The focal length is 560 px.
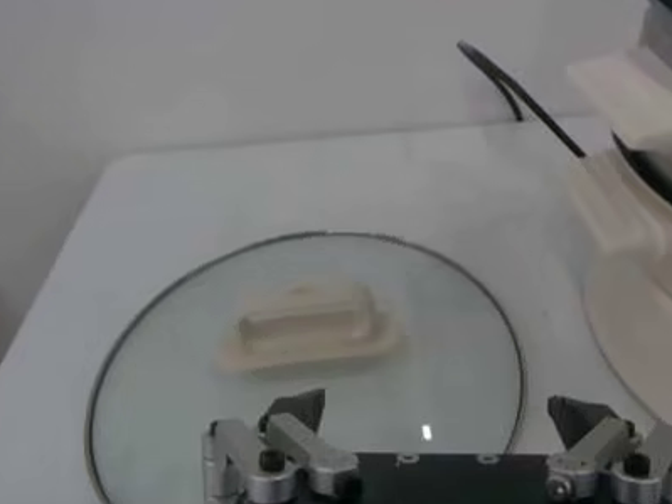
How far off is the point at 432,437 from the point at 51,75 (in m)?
0.488

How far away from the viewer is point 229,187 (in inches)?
21.55

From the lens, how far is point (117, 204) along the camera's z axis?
1.780ft

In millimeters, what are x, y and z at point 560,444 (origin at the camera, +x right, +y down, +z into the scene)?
(133, 114, 310)

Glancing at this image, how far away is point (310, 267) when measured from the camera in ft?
1.452

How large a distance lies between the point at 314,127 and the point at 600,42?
317 millimetres

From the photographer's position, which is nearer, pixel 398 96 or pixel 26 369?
pixel 26 369

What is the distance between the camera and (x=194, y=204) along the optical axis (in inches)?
20.88

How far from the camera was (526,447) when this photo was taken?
1.025ft

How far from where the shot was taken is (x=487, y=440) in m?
0.313

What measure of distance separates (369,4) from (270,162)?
0.591 feet

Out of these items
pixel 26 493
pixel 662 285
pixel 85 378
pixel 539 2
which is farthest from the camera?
pixel 539 2

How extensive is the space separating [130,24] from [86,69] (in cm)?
6.4

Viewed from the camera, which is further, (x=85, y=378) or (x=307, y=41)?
(x=307, y=41)

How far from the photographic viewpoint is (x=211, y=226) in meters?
0.503

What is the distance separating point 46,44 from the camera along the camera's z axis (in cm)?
54.8

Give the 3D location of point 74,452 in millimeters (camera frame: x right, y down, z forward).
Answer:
(-153, 119, 345)

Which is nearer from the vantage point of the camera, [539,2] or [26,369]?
[26,369]

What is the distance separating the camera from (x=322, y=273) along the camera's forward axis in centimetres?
43.6

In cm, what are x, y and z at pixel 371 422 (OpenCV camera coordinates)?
(2.2, 10.3, 33.3)

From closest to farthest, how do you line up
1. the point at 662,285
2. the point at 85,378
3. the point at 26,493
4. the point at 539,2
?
the point at 662,285 → the point at 26,493 → the point at 85,378 → the point at 539,2

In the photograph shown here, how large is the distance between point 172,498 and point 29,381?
0.147 m

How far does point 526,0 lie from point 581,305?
0.322 metres
